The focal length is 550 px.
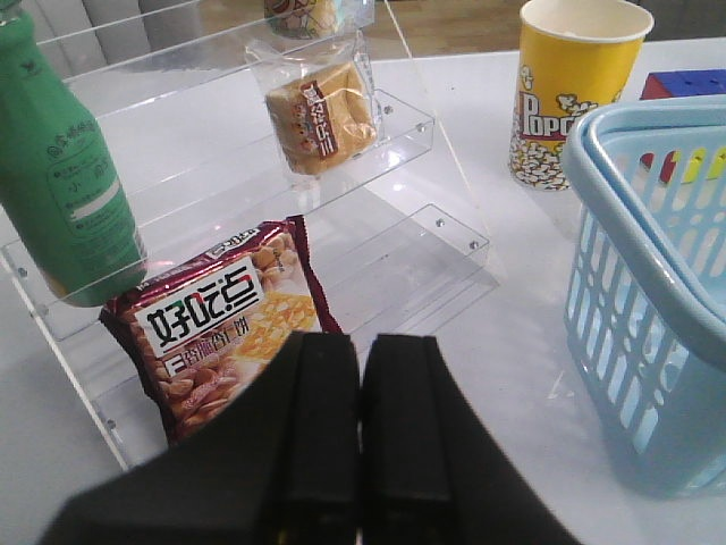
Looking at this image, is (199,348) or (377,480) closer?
(377,480)

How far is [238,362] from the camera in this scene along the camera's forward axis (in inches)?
15.26

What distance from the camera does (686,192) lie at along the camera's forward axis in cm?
42.1

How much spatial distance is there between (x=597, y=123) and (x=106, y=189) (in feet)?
1.024

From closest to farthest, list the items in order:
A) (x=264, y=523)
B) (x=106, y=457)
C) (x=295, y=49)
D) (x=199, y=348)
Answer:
(x=264, y=523), (x=199, y=348), (x=106, y=457), (x=295, y=49)

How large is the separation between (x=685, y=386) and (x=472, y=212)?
0.327 metres

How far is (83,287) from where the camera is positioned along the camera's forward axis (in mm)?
351

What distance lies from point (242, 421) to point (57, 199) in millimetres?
285

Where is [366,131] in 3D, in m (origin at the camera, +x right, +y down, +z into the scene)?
(0.003, -0.099, 0.475)

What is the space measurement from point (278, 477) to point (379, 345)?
4.1cm

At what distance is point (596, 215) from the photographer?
0.321 m

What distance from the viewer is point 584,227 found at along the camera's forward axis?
39.3cm

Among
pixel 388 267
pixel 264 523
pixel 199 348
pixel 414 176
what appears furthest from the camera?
pixel 414 176

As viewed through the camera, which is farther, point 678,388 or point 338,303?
point 338,303

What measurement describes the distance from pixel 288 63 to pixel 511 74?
492mm

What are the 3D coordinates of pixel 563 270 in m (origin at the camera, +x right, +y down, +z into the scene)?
(0.189, 0.022, 0.530)

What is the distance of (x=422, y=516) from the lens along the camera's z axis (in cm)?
7.1

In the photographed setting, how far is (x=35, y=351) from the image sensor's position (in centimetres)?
47.5

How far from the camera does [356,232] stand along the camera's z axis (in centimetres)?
58.0

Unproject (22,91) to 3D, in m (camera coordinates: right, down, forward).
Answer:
(-0.174, -0.079, 0.286)

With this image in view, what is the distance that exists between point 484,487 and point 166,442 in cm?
38.6

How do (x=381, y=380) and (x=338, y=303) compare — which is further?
(x=338, y=303)

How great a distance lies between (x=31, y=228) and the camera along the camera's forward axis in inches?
12.86
